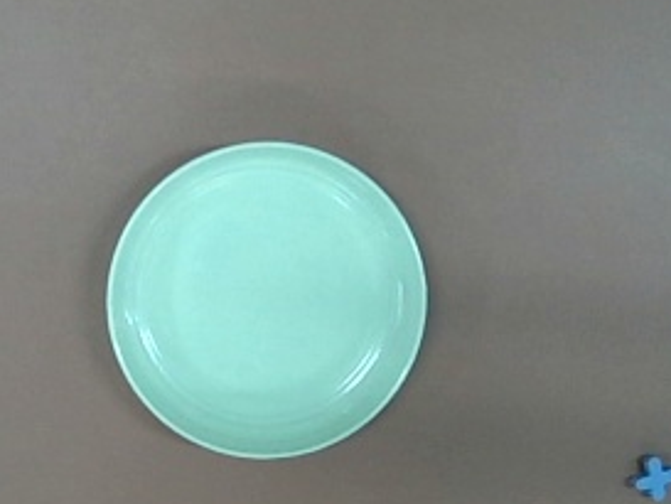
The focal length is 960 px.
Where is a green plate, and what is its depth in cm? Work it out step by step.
Pixel: (266, 298)
Edge pixels: (106, 299), (426, 299)
Span in the image = 426 - 106 = 320 px
Physical span ≈ 20.1 cm
Distance from the camera = focal length · physical span / span in the image = 960 · 20.1 / 320 = 60.3 cm
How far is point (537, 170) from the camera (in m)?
0.615
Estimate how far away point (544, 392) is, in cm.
63.3
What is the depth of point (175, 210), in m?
0.606
